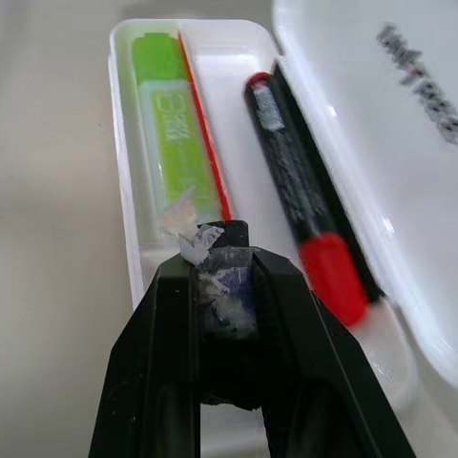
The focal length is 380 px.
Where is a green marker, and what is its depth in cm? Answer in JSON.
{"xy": [180, 169], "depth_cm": 14.1}
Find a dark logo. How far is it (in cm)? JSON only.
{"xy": [439, 109], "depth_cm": 10.6}
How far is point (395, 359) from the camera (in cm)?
11.8
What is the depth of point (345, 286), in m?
0.124
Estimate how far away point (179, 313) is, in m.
0.065
